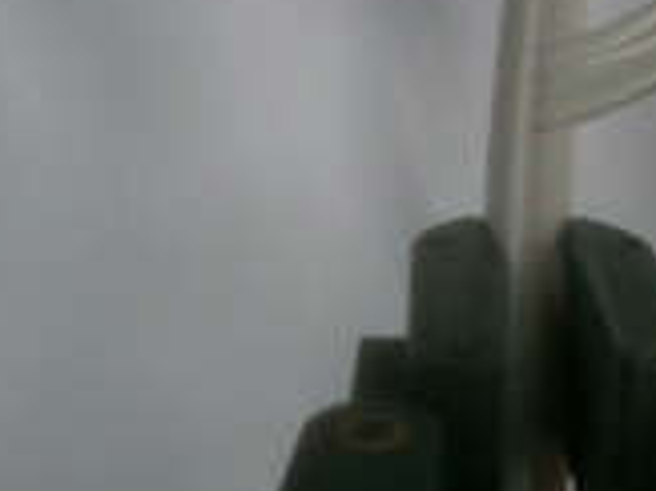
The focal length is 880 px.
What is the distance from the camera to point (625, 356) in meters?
0.072

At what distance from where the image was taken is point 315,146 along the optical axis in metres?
0.156

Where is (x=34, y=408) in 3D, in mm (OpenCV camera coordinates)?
(-50, 28, 158)

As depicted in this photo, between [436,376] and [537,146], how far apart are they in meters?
0.030

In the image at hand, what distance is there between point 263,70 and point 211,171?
0.020 meters

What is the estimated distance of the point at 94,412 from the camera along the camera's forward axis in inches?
6.17

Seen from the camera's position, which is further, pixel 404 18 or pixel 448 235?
pixel 404 18

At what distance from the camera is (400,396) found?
7.7 cm

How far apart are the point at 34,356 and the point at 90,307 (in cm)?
1.3

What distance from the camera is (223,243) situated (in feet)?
0.513

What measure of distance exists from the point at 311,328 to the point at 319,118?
0.037 metres

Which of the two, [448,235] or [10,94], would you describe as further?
[10,94]

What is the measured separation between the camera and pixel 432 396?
7.5 cm

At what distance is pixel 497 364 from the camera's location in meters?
0.075

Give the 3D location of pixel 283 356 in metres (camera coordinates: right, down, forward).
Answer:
(-0.007, 0.019, 0.154)

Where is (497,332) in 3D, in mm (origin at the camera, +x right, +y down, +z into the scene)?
(16, 8, 79)

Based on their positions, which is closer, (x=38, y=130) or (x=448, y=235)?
(x=448, y=235)

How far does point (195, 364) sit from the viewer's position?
0.155 m

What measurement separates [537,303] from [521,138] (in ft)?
0.058

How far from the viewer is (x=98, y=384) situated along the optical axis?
0.157 m
